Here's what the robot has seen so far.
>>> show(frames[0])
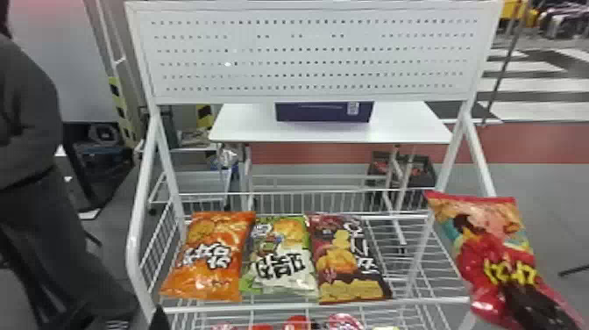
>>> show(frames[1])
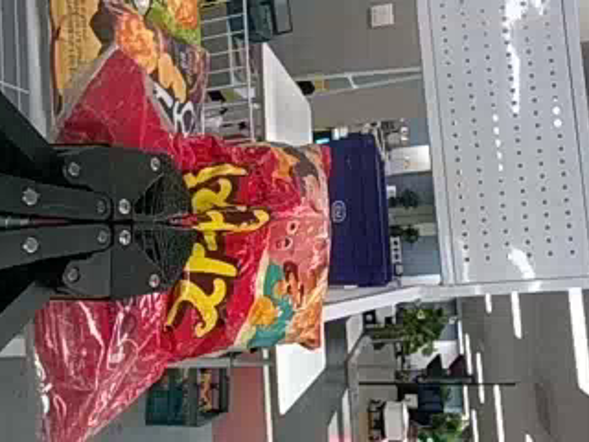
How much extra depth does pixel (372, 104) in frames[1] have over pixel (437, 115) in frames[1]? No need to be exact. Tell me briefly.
About 192cm further away.
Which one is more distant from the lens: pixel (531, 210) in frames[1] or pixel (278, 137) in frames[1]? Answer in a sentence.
I'd go with pixel (278, 137) in frames[1].
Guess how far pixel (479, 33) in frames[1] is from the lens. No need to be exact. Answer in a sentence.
Pixel (479, 33) in frames[1] sits about 49cm away.
